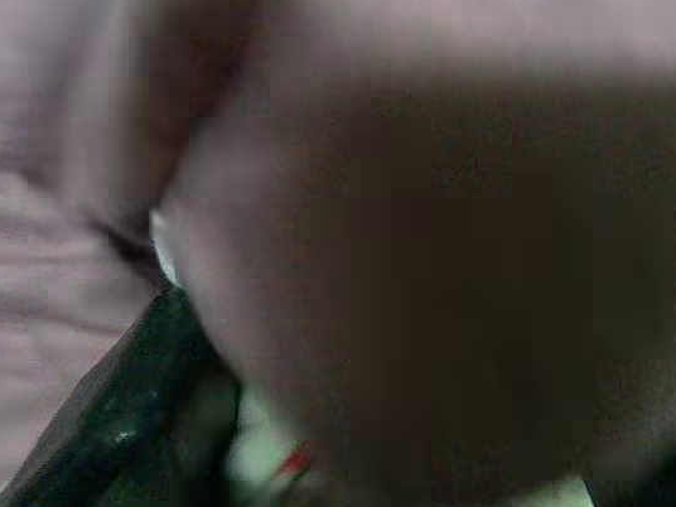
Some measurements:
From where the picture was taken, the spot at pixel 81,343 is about 3.5 inches away.
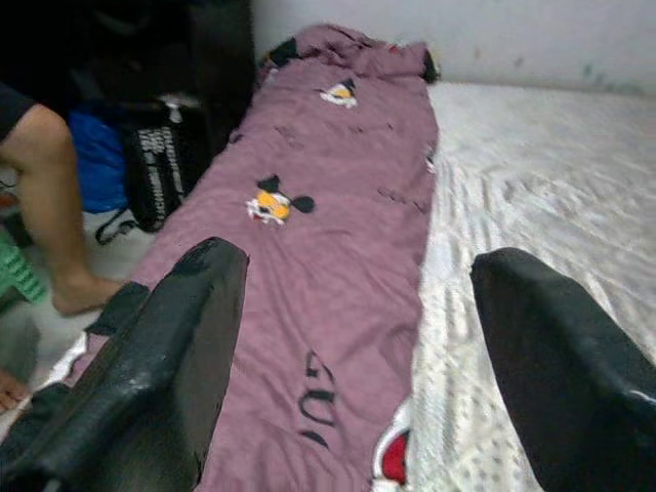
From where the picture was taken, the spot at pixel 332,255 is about 23.8 inches away.
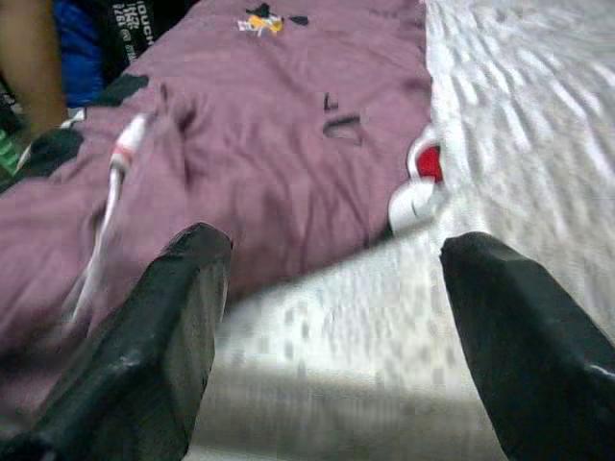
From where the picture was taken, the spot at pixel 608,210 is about 13.5 inches away.
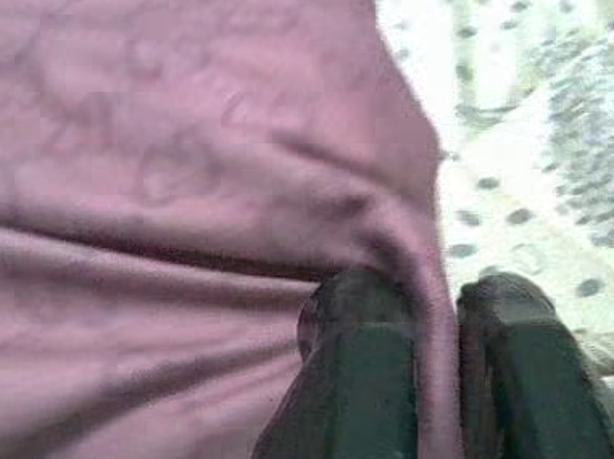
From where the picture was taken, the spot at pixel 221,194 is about 5.0 inches away.
